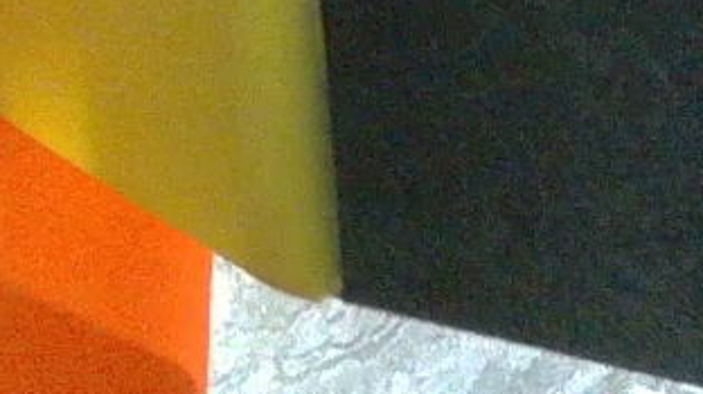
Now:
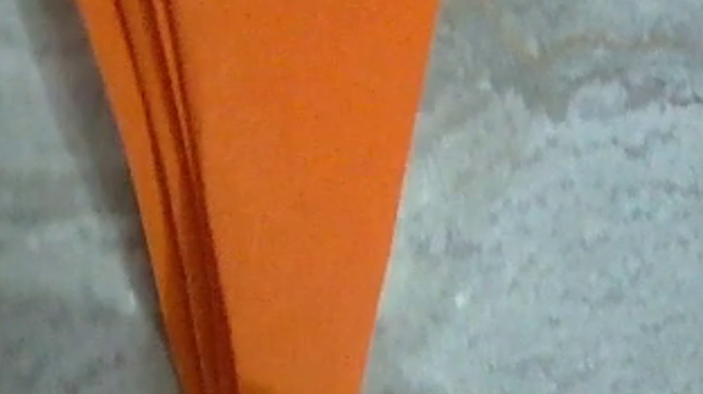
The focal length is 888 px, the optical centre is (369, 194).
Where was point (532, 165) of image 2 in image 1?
out of view
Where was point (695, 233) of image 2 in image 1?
out of view
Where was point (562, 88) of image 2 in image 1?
out of view
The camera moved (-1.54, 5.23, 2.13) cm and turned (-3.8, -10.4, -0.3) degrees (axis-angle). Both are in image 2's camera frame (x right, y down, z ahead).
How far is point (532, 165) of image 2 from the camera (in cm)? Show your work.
Match in image 1: out of view, so can't triangulate
Estimated depth ≈ 10.3 cm
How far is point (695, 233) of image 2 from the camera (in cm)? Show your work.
Match in image 1: out of view, so can't triangulate
Estimated depth ≈ 13.1 cm
